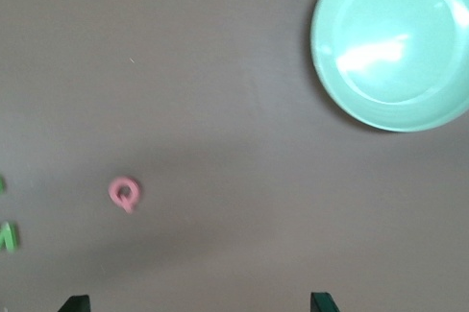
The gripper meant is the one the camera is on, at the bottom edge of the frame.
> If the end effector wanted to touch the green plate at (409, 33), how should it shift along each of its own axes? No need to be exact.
8 inches right, 7 inches up, 10 inches forward
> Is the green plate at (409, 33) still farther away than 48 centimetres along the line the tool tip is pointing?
no
